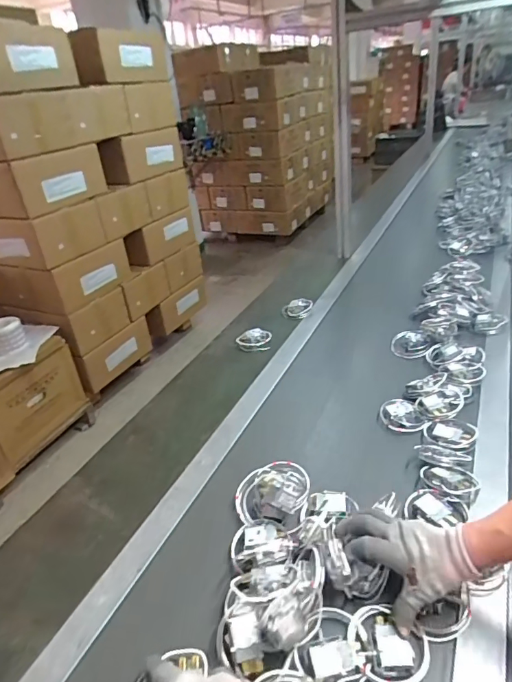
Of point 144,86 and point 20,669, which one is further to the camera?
point 144,86

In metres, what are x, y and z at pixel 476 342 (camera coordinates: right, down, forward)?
(0.486, 0.002, 0.991)

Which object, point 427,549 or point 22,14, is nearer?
point 427,549

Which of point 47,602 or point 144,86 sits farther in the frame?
point 144,86

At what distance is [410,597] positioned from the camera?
49.5 centimetres

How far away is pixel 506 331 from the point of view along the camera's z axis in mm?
1018

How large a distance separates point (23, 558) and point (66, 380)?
4.581 ft

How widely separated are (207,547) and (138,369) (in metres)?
1.885

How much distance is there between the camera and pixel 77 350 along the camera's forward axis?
78.27 inches

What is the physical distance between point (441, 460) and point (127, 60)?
2.419 m

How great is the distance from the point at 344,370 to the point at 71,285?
4.519 ft

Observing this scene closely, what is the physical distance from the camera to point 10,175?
1671mm

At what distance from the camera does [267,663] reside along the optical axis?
48.0cm

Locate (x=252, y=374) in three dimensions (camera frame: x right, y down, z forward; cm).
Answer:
(-0.7, 7.6, 102.6)

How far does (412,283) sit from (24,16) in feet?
7.130

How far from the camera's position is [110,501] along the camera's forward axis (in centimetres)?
71.9

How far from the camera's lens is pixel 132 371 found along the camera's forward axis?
238.9cm

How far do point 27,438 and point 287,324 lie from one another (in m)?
1.249

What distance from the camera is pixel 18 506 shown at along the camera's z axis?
175.2 centimetres

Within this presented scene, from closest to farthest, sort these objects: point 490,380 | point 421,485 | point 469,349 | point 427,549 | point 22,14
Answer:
point 427,549, point 421,485, point 490,380, point 469,349, point 22,14

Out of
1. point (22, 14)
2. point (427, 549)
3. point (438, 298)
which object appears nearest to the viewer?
point (427, 549)

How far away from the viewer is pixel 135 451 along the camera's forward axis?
31.82 inches

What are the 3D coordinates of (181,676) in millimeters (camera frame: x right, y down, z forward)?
(-73, 330, 443)
